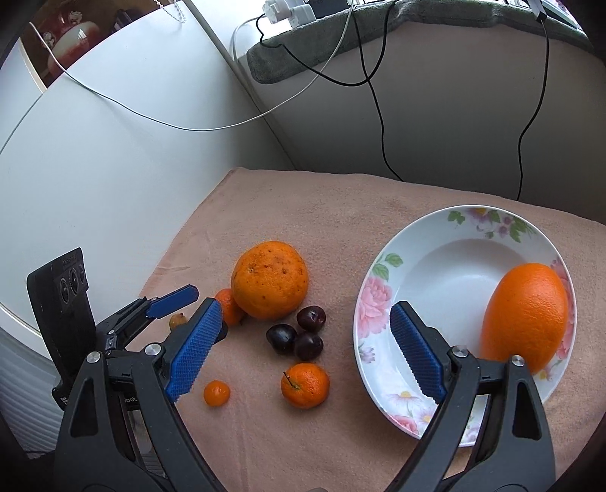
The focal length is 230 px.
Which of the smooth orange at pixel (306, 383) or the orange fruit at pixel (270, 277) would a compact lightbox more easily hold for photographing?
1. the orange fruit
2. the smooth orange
2.
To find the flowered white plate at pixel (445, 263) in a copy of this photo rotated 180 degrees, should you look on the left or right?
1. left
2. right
1.
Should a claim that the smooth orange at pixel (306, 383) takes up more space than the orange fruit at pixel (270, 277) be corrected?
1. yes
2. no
1.
